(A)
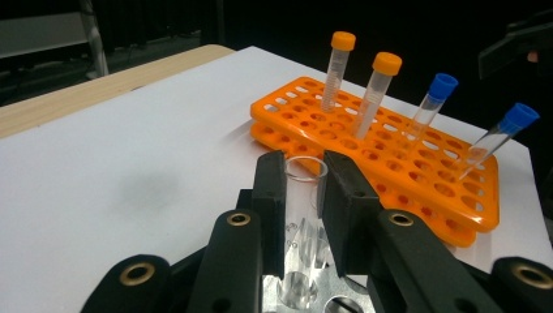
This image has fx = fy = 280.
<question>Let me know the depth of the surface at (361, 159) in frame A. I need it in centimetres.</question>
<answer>25</answer>
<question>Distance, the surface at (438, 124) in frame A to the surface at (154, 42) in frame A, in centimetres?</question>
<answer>231</answer>
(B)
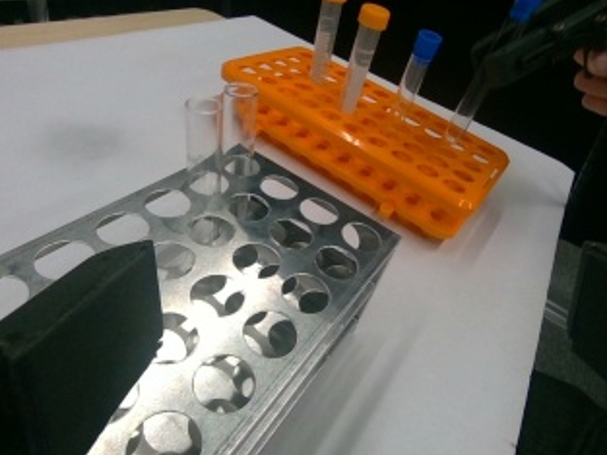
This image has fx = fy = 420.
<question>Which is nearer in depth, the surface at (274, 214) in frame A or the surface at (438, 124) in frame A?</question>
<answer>surface at (274, 214) in frame A</answer>
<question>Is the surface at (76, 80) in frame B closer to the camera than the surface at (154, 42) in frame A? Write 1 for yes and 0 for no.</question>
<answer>1</answer>
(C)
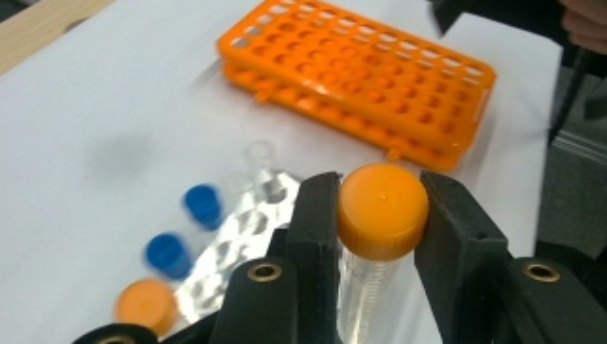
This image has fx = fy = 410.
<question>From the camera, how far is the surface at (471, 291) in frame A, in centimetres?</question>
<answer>5</answer>
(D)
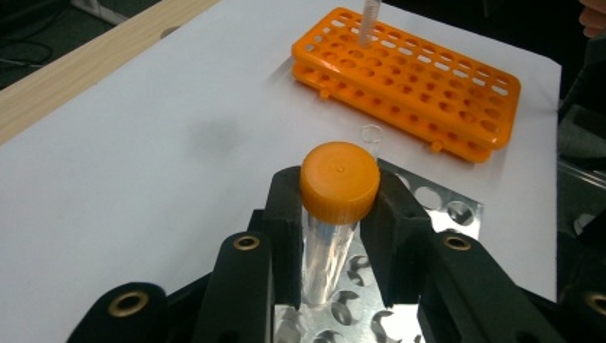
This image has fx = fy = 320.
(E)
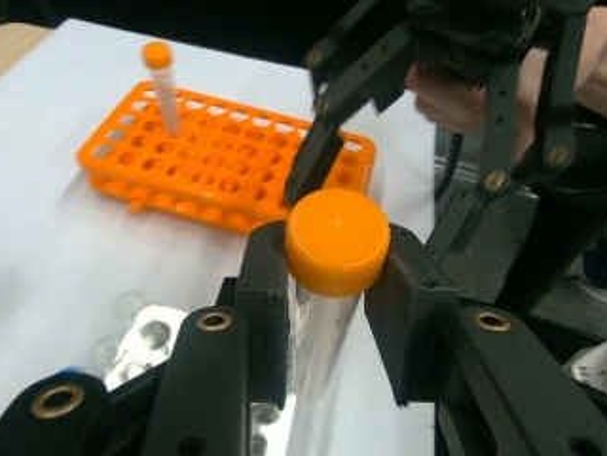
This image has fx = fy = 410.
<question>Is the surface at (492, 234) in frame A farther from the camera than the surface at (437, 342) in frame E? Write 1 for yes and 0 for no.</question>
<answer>1</answer>
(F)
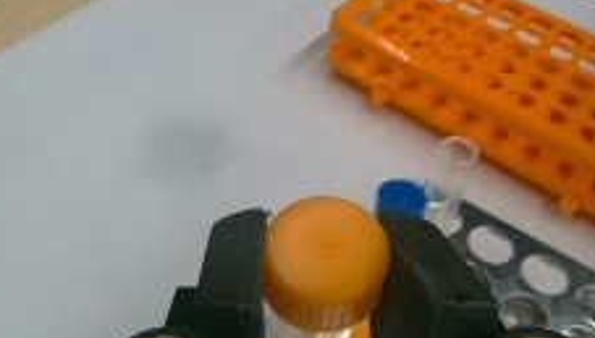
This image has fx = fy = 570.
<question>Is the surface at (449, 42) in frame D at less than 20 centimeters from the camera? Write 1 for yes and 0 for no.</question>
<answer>0</answer>
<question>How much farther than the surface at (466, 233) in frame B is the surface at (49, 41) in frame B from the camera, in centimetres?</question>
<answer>12</answer>
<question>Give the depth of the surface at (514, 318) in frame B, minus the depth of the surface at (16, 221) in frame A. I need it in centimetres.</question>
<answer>7</answer>
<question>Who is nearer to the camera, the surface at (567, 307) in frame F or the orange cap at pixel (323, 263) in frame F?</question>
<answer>orange cap at pixel (323, 263) in frame F</answer>
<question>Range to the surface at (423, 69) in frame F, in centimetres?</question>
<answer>36</answer>
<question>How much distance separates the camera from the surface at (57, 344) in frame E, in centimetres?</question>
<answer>29</answer>
